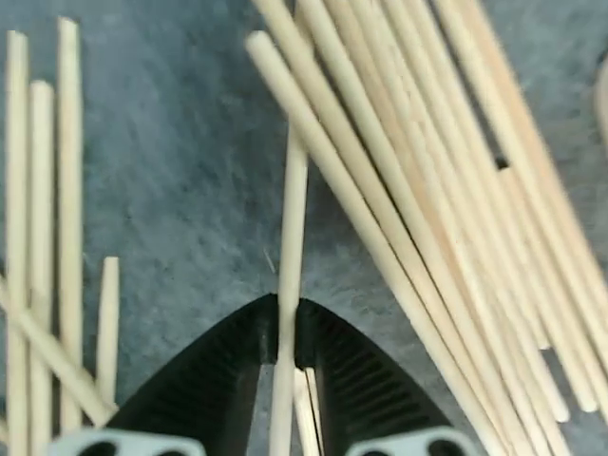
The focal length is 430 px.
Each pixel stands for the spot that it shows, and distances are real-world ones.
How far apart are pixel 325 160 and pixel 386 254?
3.5 centimetres

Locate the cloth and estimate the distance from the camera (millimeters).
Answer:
(181, 171), 132 millimeters

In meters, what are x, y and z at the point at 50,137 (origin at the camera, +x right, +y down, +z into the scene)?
(-0.078, -0.027, 0.127)

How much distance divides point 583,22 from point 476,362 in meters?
0.112

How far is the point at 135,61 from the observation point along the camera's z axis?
0.415 ft

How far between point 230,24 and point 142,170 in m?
0.051

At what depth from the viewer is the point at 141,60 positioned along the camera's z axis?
0.126 m

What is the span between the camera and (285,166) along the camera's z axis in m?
0.133

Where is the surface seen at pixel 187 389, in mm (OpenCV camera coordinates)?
(-26, 33, 88)

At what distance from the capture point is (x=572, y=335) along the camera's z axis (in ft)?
0.480

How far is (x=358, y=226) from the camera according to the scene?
5.30 inches

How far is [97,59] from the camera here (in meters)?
0.126

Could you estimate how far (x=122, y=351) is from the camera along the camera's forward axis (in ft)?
0.462

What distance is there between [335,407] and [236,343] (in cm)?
3.0

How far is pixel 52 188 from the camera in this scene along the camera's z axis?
130 millimetres
